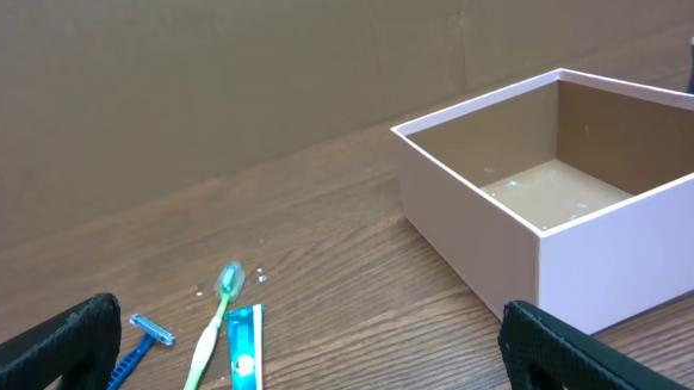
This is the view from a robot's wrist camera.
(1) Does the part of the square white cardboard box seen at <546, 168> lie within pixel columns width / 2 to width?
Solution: Yes
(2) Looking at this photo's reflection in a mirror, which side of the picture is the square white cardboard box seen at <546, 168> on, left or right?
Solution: Left
